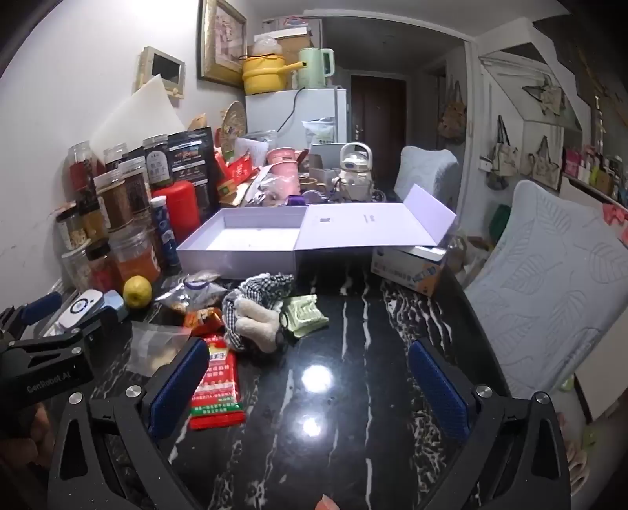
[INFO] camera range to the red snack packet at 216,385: 22 cm
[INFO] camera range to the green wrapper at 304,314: 32 cm
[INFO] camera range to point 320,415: 21 cm
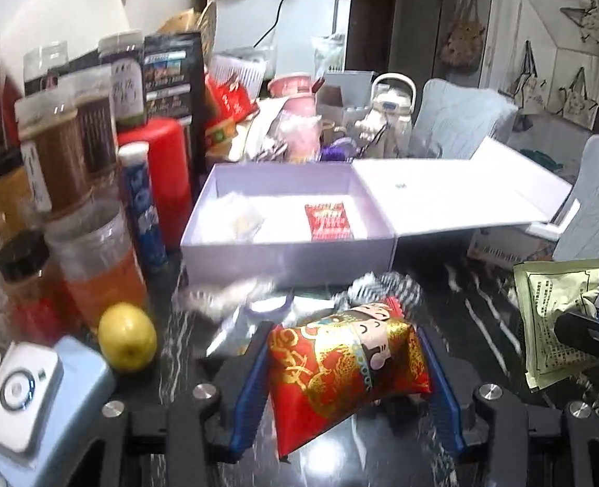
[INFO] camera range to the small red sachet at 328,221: 43 cm
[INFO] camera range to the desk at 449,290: 34 cm
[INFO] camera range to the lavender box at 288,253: 32 cm
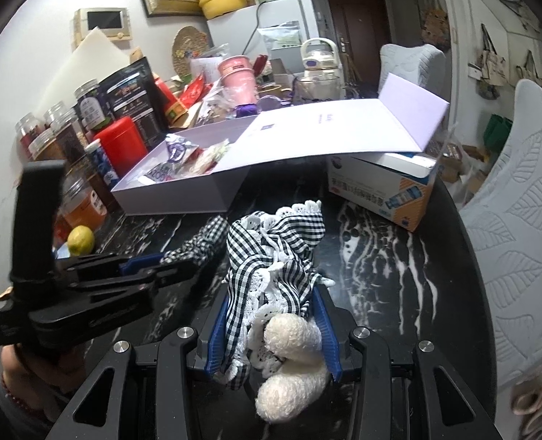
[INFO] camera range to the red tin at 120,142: 35 cm
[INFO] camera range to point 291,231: 13 cm
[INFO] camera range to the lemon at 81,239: 27 cm
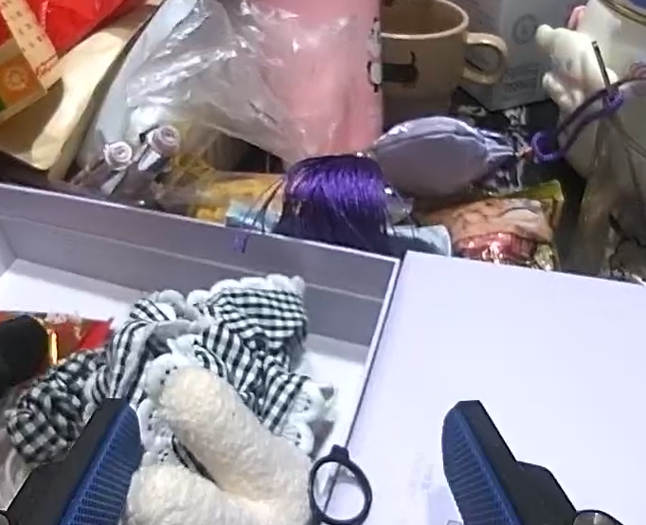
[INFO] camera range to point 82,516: 8 cm
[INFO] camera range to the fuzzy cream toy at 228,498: 12 cm
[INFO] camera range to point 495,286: 20 cm
